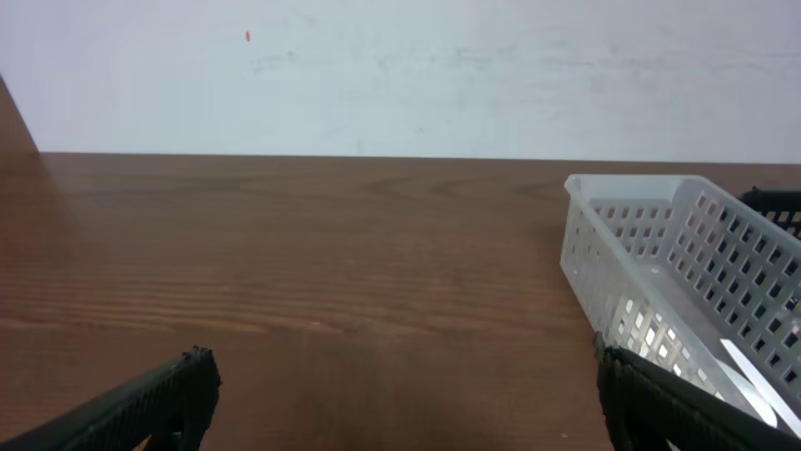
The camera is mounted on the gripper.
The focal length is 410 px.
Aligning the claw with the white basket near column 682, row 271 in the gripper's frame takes 25.8 cm right and 12.9 cm down.
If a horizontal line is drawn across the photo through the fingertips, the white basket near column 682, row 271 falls above it.
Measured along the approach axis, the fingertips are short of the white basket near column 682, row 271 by 24.6 cm.
